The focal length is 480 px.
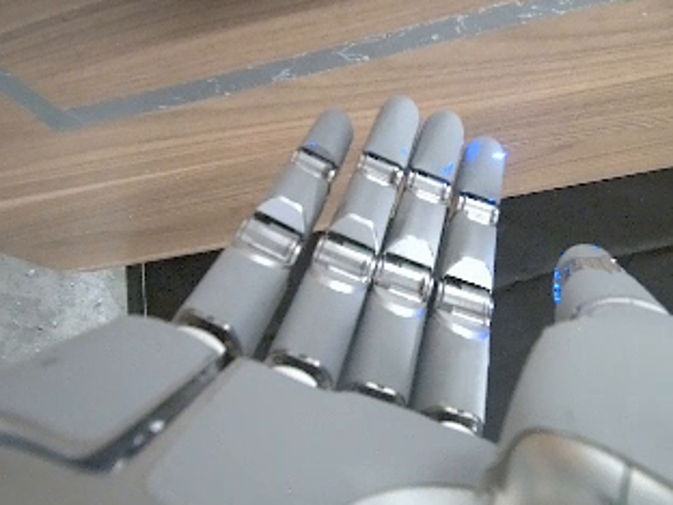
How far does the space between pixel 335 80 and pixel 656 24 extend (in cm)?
21.3

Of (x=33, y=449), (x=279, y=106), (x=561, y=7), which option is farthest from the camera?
(x=279, y=106)

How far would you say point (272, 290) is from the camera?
0.105 meters

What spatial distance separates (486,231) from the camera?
0.119 m

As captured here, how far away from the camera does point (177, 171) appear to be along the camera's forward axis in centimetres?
42.9

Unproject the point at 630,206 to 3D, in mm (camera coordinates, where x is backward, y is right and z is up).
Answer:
(-472, 314, 46)

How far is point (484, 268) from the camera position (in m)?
0.113

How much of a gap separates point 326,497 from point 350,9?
0.267 metres

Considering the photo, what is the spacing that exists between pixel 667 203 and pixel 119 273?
66.0 cm

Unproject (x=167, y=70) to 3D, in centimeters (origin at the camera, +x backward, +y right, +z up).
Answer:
(-31.8, -10.0, 10.2)

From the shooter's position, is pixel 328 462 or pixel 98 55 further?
pixel 98 55

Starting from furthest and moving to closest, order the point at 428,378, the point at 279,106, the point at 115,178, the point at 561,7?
the point at 115,178 > the point at 279,106 > the point at 561,7 > the point at 428,378

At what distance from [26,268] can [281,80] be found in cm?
42.2

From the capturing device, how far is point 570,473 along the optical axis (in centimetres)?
4.5

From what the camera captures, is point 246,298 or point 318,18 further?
point 318,18

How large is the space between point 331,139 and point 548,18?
0.747 feet

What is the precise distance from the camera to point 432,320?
0.350ft

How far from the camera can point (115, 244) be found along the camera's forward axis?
0.567 metres

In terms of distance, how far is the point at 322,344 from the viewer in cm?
9.8

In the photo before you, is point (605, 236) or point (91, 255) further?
point (91, 255)

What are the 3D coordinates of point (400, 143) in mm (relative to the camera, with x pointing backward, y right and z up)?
(-127, 18, 26)

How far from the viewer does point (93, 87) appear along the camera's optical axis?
33.1 cm

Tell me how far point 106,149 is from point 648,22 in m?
0.391
